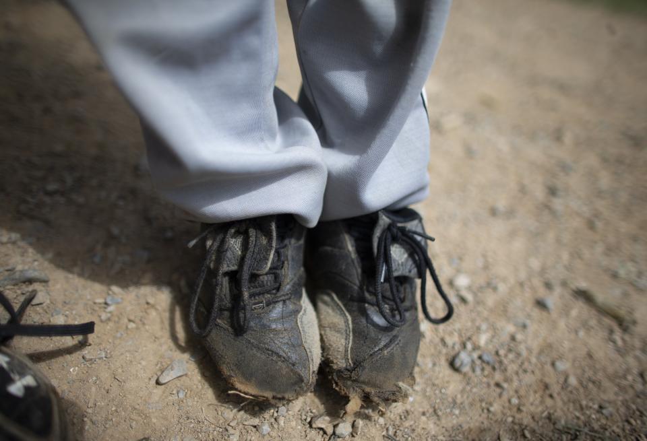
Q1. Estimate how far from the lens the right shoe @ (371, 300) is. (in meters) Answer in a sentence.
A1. That's 0.364 metres.

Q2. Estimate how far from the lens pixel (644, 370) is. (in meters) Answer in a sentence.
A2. That's 0.414 metres.

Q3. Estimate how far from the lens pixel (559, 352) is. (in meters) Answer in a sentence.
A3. That's 0.420 metres.

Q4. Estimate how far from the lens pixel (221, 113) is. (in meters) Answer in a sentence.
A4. That's 0.296 metres.

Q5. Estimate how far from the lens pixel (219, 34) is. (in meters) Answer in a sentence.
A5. That's 0.274 metres.

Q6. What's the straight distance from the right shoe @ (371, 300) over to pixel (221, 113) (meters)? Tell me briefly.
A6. Roughly 0.178 metres.

